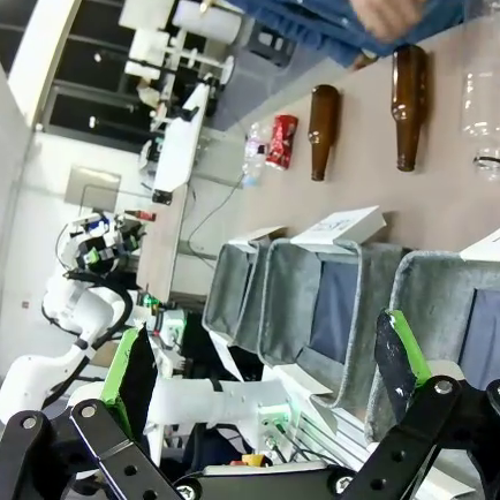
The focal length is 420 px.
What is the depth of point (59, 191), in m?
4.755
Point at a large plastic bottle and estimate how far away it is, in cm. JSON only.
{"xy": [250, 177], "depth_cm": 118.0}
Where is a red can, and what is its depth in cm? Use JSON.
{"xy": [286, 125], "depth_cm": 92.4}
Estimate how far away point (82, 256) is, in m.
0.920
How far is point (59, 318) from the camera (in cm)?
93.8
